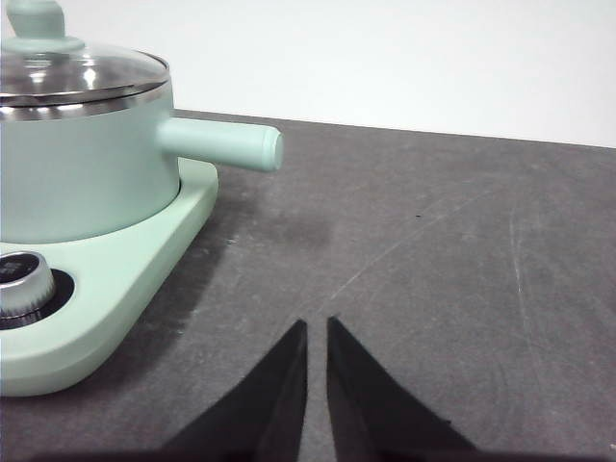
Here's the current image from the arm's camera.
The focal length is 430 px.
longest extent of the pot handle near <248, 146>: 8.3 cm
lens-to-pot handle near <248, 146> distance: 28.8 cm
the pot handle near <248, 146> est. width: 2.8 cm
